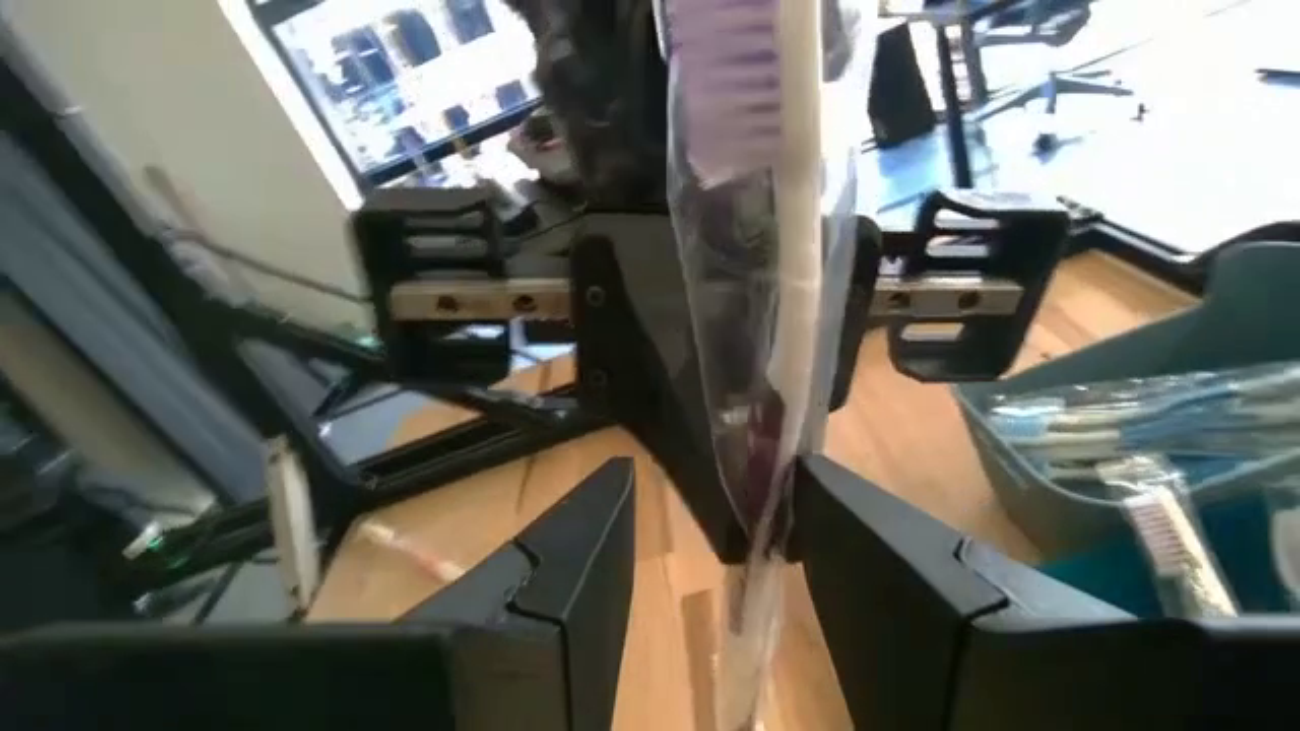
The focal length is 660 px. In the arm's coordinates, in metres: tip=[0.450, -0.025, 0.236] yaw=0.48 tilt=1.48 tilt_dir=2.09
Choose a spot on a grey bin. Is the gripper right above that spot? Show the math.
Grey bin: at (1240, 331)
Spot straight below the gripper: (732, 490)
Error right in the image: about 0.266 m
Error up in the image: about 0.251 m
Image right, in the arm's axes = (cos(yaw), sin(yaw)) = (cos(0.48), sin(0.48)) = (0.887, 0.462)
Image up, in the arm's axes = (-sin(yaw), cos(yaw)) = (-0.462, 0.887)
Move = error right * image right + error up * image up = 0.266 * (0.887, 0.462) + 0.251 * (-0.462, 0.887) = (0.120, 0.346) m
Target = tip + move = (0.450, -0.025) + (0.120, 0.346) = (0.570, 0.321) m
Distance to move = sqrt(0.120^2 + 0.346^2) = 0.366 m
Lined up (within 0.02 m)? 0.366 >= 0.02, so no
